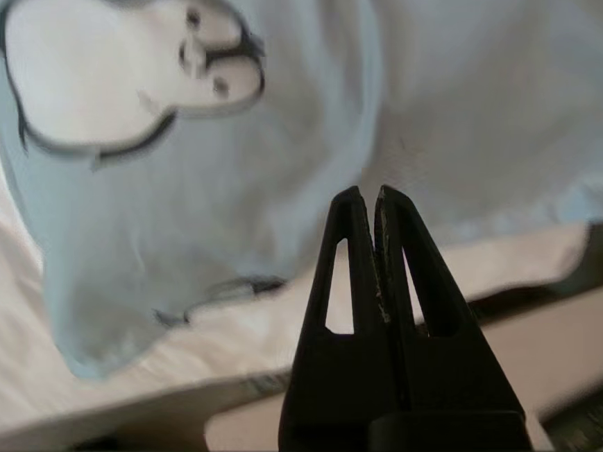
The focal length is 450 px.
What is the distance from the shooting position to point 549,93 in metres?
0.16

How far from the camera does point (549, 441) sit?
0.36 meters

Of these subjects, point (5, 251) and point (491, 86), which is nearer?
point (491, 86)

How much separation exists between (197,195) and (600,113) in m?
0.17

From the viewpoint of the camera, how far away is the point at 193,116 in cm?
17.1

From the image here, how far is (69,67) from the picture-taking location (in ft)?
0.58

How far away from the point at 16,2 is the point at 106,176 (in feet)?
0.24

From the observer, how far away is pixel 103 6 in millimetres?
165

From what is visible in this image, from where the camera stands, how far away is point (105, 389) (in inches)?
13.71

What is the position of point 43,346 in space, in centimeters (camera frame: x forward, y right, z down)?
(33.1, -18.0, 8.4)

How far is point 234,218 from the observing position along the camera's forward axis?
198 mm

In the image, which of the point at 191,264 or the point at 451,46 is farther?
the point at 191,264

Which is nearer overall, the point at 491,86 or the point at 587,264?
the point at 491,86

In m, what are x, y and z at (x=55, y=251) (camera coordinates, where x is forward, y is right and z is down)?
(0.215, -0.112, 0.012)

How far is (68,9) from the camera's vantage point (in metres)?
0.17

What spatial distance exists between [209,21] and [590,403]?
399mm

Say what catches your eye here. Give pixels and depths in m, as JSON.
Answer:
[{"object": "penguin pillow", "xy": [284, 177], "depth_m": 0.185}]

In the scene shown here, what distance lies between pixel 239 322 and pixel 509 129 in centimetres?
22.8
